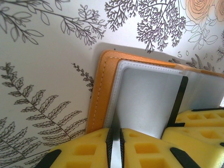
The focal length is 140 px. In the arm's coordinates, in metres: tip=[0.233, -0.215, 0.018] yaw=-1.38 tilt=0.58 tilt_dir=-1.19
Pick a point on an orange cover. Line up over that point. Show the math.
Orange cover: at (102, 91)
Where the gripper would land: (115, 134)
Offset right in the image: about -0.008 m
Offset up in the image: about 0.033 m
Image right, in the arm's axes = (cos(yaw), sin(yaw)) = (cos(-1.38), sin(-1.38)) = (0.190, -0.982)
Image up, in the arm's axes = (-sin(yaw), cos(yaw)) = (0.982, 0.190)
Move = offset right * image right + offset up * image up = -0.008 * (0.190, -0.982) + 0.033 * (0.982, 0.190) = (0.031, 0.014) m
Target = tip + move = (0.233, -0.215) + (0.031, 0.014) = (0.264, -0.201) m
Distance to move = sqrt(0.031^2 + 0.014^2) = 0.034 m
Lined up before the move (within 0.02 m)? 0.034 >= 0.02, so no
